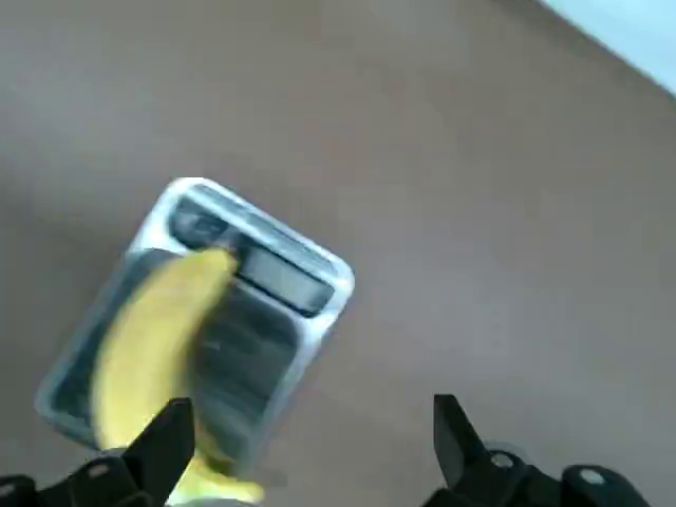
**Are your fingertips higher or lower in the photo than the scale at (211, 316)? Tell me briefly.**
The fingertips are lower in the photo.

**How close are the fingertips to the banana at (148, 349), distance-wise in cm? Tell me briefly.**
Distance from the fingertips to the banana at (148, 349): 15.4 cm.

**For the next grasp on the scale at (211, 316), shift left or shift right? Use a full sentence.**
To reach the scale at (211, 316), the hand has to go left.

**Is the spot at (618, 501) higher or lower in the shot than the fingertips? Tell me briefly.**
In the shot, the spot at (618, 501) appears lower than the fingertips.

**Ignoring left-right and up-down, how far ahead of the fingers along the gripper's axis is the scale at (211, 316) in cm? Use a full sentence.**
The remaining forward travel before the fingers are even with the scale at (211, 316) is 13.8 cm.

